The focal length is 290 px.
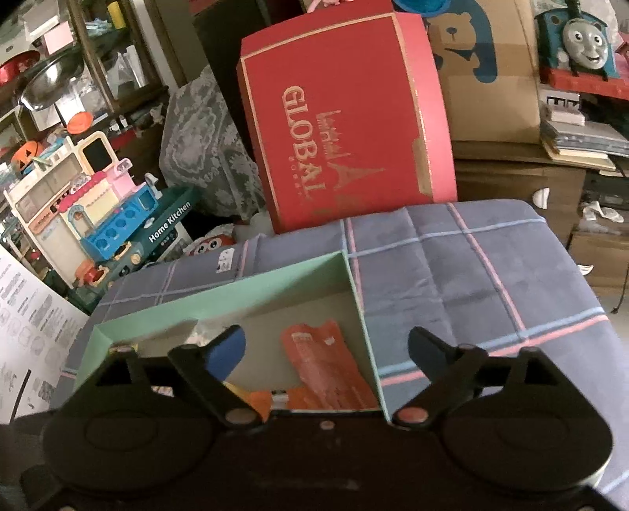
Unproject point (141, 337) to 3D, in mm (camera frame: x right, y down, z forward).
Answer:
(-259, 109, 341)

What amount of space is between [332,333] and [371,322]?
0.042 meters

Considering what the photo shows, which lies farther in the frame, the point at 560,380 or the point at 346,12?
the point at 346,12

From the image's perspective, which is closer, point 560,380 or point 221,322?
point 560,380

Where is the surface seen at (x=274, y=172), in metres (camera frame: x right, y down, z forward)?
(-0.089, -0.154, 0.494)

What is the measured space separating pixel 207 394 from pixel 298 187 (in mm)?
462

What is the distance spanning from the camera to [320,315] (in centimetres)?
30.6

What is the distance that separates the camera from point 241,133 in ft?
2.377

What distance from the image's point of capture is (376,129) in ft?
1.364

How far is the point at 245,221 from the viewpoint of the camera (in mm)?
900

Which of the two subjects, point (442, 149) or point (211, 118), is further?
point (211, 118)

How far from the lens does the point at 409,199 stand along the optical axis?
0.447m

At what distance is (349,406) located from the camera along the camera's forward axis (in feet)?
0.687

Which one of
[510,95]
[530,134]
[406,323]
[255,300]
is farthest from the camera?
[530,134]

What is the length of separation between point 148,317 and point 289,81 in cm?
41.4

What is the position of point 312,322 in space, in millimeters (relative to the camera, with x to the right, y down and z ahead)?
(-14, 66, 303)

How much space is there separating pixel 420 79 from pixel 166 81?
118.7cm

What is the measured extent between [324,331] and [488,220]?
0.260 m

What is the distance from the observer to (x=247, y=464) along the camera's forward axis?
0.042 m

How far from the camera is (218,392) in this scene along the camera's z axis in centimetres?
6.3

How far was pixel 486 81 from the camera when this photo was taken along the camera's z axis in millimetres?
377

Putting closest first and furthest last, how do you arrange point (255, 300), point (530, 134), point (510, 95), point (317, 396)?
1. point (317, 396)
2. point (255, 300)
3. point (510, 95)
4. point (530, 134)

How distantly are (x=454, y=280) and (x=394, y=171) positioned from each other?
219 millimetres
